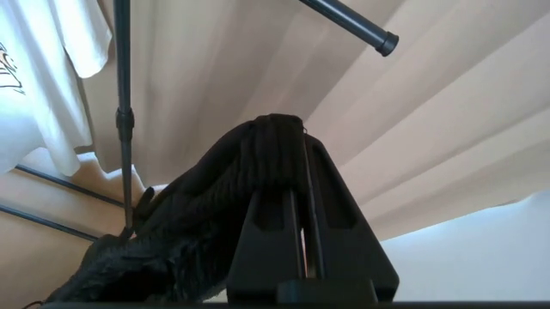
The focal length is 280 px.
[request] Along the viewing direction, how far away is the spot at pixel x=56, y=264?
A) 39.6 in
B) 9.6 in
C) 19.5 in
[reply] A
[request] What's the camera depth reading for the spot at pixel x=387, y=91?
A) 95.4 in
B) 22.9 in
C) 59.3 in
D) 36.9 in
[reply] B
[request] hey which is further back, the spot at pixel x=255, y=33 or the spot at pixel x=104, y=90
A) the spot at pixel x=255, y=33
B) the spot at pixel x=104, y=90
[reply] B
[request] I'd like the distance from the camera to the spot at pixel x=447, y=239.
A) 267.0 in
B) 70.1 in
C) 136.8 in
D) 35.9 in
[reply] D
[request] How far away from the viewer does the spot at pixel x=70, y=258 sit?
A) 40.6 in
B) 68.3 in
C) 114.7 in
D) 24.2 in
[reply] A
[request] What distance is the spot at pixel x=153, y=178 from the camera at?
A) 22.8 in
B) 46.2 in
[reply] B
